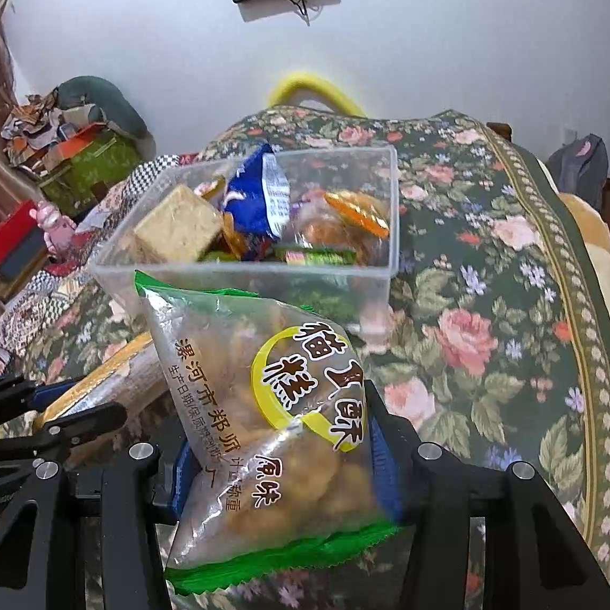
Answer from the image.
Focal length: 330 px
Input: Can the hand, opened 3.3 cm, get around the blue snack bag? Reply YES or NO.
Output: NO
Input: In terms of distance to the camera, which is greater: the floral bedspread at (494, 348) or the pale cake block?
Output: The pale cake block
